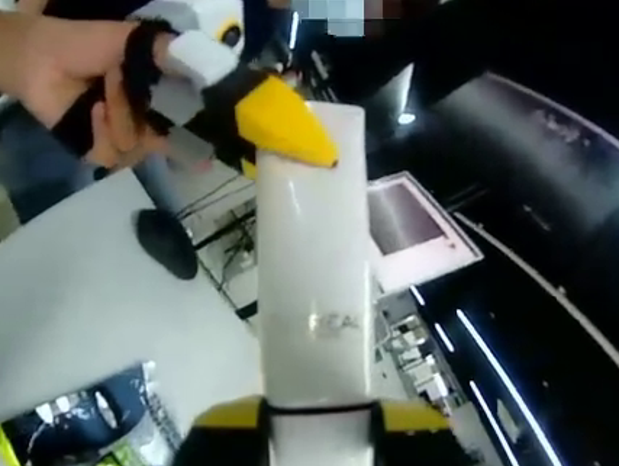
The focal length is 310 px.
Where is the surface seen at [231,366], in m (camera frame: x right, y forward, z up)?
(-0.098, 0.338, -0.161)

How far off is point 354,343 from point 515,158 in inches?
27.02

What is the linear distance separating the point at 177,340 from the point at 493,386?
18.338ft

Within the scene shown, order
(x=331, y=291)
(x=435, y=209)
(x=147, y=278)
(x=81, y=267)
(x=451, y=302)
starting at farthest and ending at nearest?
(x=451, y=302)
(x=435, y=209)
(x=147, y=278)
(x=81, y=267)
(x=331, y=291)

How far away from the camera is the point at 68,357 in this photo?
144mm

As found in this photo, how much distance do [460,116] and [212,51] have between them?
2.733 feet

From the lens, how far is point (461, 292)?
4848mm

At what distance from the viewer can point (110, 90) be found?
0.14 m

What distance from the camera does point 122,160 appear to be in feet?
0.58

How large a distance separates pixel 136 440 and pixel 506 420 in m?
5.71

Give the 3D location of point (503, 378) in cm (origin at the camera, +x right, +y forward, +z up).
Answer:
(311.1, 372.2, -223.3)

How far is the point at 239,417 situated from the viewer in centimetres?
8.8

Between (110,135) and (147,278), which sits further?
(147,278)

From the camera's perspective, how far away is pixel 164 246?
309mm

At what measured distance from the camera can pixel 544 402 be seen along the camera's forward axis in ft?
9.10

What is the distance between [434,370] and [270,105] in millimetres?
5691

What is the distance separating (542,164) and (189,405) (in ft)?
2.45

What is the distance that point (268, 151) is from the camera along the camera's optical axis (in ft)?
0.43

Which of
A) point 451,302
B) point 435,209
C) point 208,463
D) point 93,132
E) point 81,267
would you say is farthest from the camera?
point 451,302

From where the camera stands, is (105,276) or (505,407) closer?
(105,276)

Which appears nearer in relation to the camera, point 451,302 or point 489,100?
point 489,100

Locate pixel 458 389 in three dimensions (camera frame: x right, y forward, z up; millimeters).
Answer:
(2708, 4488, -2775)

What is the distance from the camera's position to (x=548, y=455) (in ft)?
8.02
